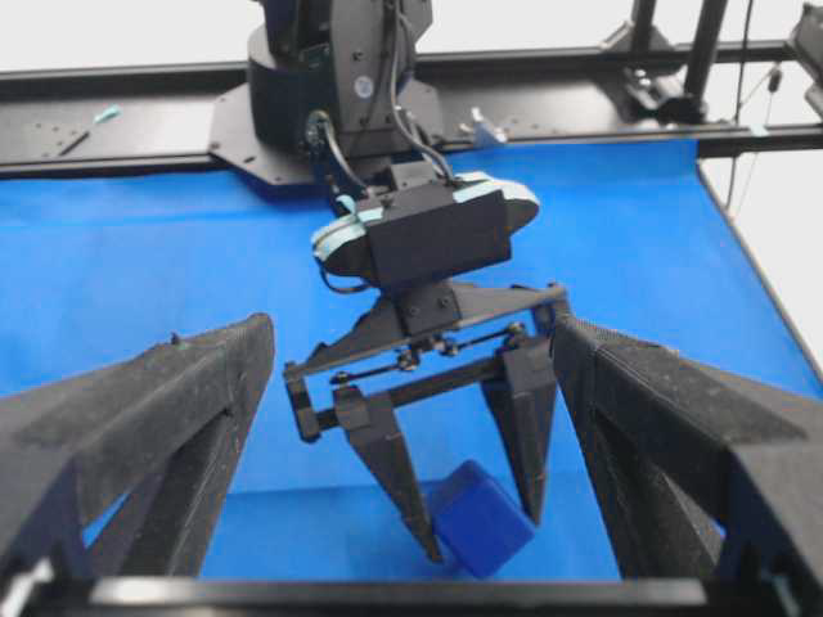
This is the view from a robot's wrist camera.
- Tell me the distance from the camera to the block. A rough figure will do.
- approx. 16 in
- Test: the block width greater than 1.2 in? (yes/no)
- yes
